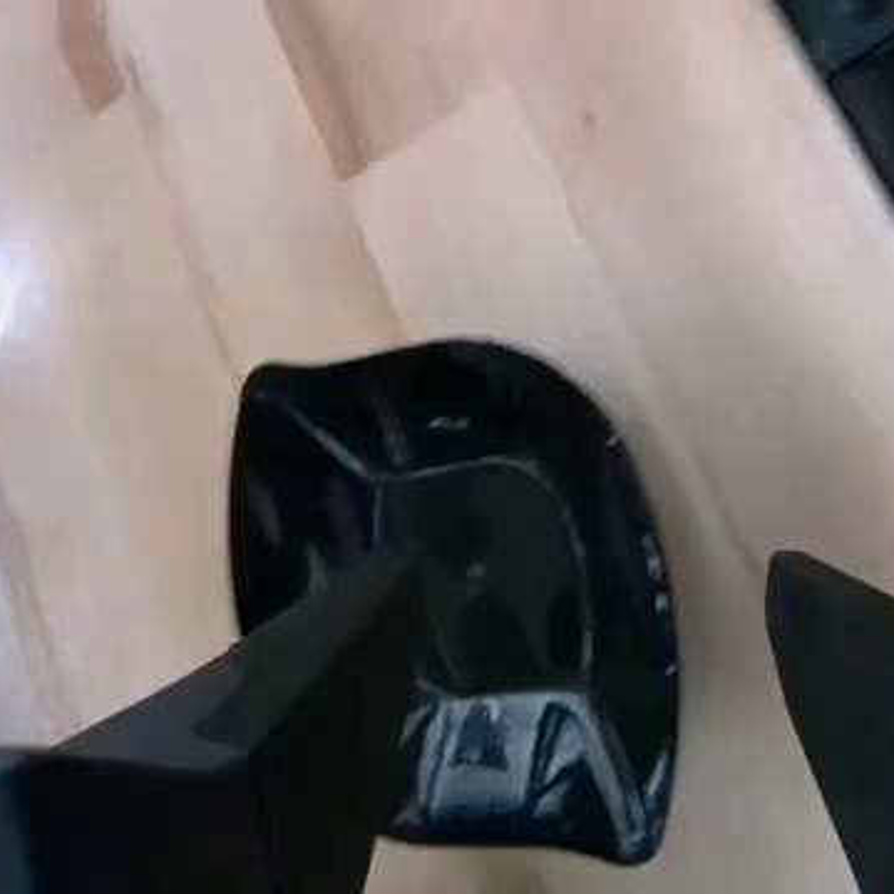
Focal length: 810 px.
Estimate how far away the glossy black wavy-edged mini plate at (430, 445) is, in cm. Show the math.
Real size: about 9.4 cm
Opposite edges: (454, 341), (454, 843)
Size in the image = 843 - 341 = 502 px
Distance = focal length * real size / size in the image = 810 * 9.4 / 502 = 15.2 cm
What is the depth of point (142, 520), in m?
0.197
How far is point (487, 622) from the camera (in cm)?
15.3
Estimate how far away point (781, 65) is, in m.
0.152
